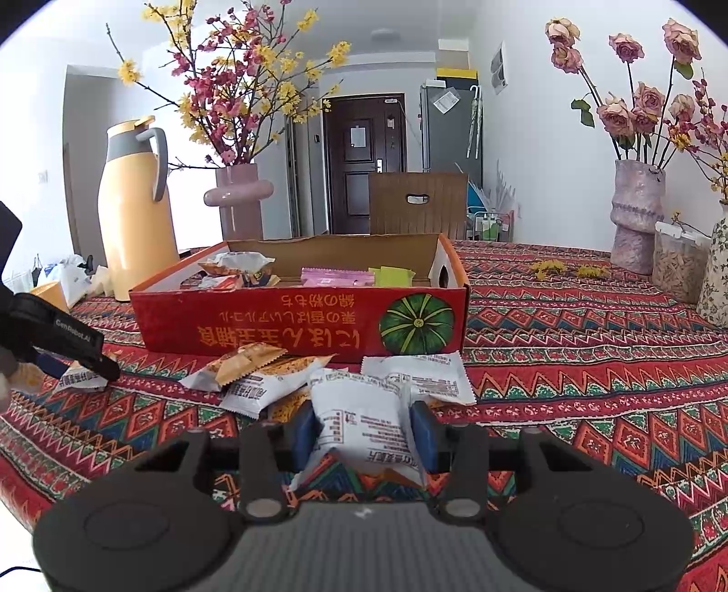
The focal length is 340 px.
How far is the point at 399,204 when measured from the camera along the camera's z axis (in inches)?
49.49

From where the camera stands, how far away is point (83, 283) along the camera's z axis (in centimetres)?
49.8

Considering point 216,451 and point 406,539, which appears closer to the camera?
point 406,539

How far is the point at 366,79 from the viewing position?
3.62 meters

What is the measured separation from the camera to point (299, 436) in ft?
0.32

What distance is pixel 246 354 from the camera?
0.23 m

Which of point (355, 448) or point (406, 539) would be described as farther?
point (355, 448)

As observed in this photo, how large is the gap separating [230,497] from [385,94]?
4938 millimetres

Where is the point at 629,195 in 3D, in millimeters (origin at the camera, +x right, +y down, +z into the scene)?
(539, -272, 492)

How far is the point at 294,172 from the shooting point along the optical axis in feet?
11.62

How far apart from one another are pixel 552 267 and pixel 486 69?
8.762 ft

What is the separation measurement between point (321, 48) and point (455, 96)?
2.06 m

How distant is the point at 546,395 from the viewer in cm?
22.8

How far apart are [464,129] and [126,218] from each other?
3.04 metres

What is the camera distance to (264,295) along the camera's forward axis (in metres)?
0.26

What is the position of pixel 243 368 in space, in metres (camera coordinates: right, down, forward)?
(-0.084, 0.028, 0.224)

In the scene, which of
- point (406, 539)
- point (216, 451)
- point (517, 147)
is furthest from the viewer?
point (517, 147)

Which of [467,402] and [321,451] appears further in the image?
[467,402]

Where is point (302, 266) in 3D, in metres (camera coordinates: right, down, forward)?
(-0.091, -0.091, 0.484)

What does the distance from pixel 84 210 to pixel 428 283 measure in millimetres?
4357

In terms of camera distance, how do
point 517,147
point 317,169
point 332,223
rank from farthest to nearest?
point 332,223 > point 317,169 > point 517,147

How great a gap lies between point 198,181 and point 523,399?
3220 millimetres

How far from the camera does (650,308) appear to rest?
369mm
